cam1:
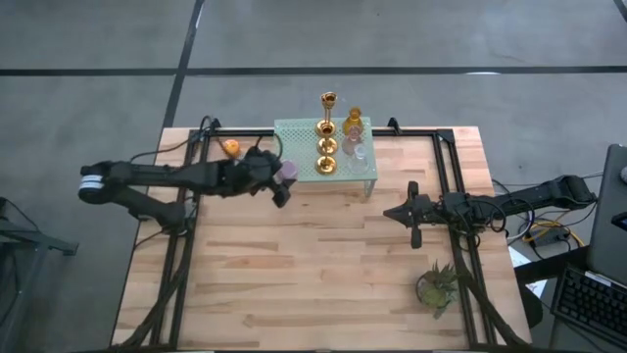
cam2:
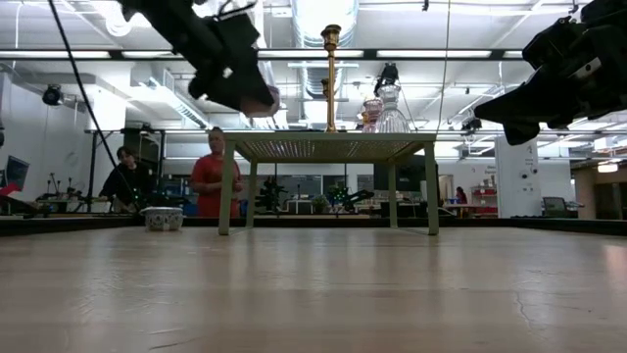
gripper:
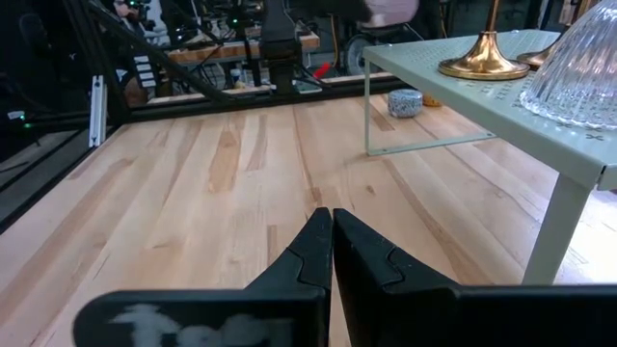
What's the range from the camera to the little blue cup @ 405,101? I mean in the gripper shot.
55.6 cm.
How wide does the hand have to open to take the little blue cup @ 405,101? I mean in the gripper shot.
5.9 cm.
